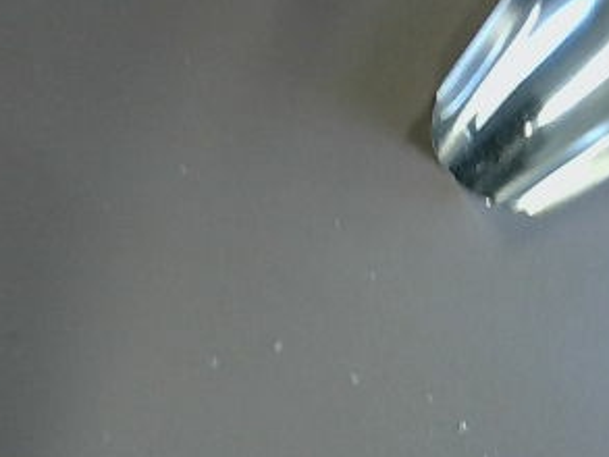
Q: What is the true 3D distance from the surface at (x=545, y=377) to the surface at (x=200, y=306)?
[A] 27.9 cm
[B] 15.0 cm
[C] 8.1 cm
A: [B] 15.0 cm
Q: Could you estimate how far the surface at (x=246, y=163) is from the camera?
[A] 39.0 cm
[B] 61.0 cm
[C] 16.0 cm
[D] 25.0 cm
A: [A] 39.0 cm
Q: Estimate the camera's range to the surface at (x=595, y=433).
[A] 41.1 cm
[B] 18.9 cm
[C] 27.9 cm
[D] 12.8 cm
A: [A] 41.1 cm
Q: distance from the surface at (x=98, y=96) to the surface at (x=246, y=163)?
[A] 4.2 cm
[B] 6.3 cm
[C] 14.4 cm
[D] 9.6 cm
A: [B] 6.3 cm
